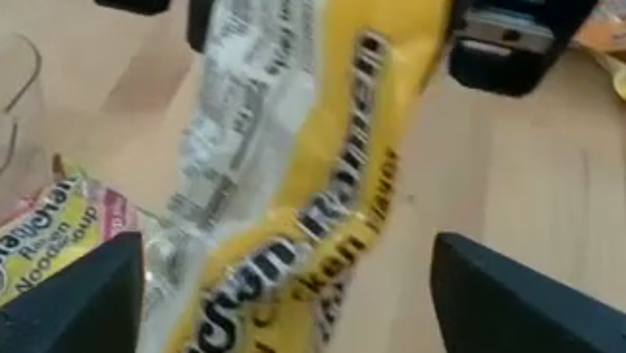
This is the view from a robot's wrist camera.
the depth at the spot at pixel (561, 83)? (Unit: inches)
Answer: 21.1 in or so.
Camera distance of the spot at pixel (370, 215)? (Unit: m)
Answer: Roughly 0.108 m.
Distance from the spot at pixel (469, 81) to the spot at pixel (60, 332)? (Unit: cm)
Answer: My estimate is 20.8 cm.
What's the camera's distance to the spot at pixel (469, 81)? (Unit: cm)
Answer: The camera is 24.8 cm from the spot at pixel (469, 81).
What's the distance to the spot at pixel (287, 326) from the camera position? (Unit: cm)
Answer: I'd say 11.2 cm.
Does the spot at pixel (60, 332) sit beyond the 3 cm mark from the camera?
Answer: yes
